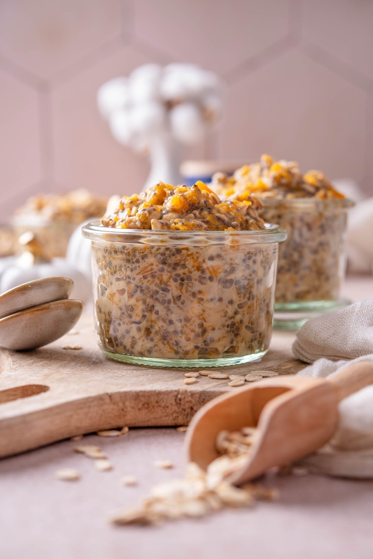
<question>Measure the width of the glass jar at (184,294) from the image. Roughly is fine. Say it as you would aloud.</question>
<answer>Nine centimetres</answer>
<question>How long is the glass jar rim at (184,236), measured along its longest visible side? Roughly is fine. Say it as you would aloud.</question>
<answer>Ten centimetres</answer>
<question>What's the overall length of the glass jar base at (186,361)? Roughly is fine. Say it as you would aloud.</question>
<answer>Eight centimetres</answer>
